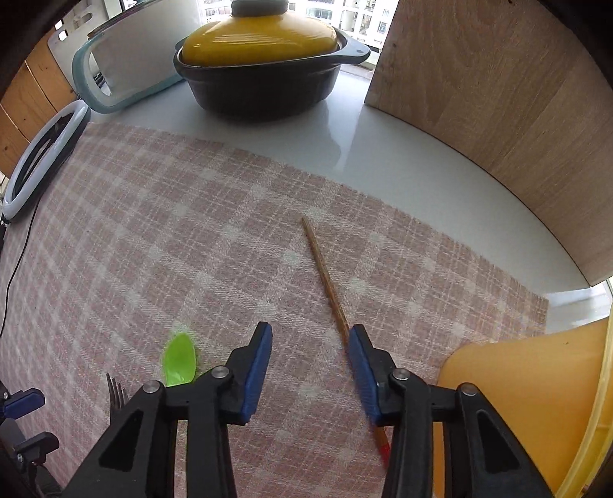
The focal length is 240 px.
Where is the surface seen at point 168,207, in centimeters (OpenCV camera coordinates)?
(-11.5, -4.9, 16.3)

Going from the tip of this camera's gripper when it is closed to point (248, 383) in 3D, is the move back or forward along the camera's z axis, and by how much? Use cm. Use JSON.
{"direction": "back", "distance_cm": 5.4}

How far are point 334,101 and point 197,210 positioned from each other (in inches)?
7.32

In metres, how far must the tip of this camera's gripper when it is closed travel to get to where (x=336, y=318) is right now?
0.028

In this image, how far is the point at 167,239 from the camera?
0.156m

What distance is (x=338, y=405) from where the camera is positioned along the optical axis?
0.448 feet

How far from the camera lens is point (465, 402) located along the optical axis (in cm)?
5.9

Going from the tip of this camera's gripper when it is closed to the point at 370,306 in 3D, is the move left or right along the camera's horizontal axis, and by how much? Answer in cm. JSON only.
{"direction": "right", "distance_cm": 4.1}

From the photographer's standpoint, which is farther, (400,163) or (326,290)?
(400,163)

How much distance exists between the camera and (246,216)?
0.165m

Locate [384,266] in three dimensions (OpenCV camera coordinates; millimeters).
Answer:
(54, 0, 163)

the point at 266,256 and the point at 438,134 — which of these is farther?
the point at 438,134

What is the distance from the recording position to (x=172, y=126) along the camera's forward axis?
7.45 inches

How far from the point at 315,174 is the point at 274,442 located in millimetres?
204

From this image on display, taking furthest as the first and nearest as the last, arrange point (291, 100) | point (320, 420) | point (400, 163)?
1. point (400, 163)
2. point (291, 100)
3. point (320, 420)

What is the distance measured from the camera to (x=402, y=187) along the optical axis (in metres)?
0.186

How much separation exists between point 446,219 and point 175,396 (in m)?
0.226

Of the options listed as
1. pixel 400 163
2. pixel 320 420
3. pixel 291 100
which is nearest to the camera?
pixel 320 420

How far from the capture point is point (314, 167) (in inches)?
7.20

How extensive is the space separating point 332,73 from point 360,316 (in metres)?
0.204

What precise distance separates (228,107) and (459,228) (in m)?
0.237

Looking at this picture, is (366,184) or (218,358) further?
(366,184)

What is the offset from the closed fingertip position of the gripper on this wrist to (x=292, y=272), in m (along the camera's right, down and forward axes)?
(-0.012, -0.033, 0.028)

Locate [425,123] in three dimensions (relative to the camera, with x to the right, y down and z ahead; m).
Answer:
(0.129, -0.159, 0.203)

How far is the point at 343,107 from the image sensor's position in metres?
0.211

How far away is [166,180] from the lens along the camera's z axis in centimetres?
16.9

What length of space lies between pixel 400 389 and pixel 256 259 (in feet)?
0.396
